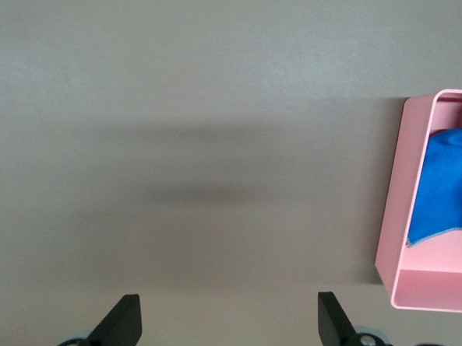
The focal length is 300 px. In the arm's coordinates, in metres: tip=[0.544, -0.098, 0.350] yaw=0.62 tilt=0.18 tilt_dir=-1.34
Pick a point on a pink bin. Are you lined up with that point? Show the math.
Pink bin: at (393, 234)
Spot straight below the gripper: (256, 163)
Offset right in the picture ≈ 0.216 m
Offset up in the picture ≈ -0.102 m
Picture right, in the arm's axes = (cos(yaw), sin(yaw)) = (cos(0.62), sin(0.62)) = (0.814, 0.581)
Picture up, in the arm's axes = (-sin(yaw), cos(yaw)) = (-0.581, 0.814)
Move = offset right × picture right + offset up × picture up = 0.216 × (0.814, 0.581) + (-0.102) × (-0.581, 0.814) = (0.235, 0.042) m
New position = tip + move = (0.544, -0.098) + (0.235, 0.042) = (0.779, -0.056) m
Length of the move = √(0.235² + 0.042²) = 0.239 m
Lined up (within 0.02 m)? 0.239 ≥ 0.02, so no
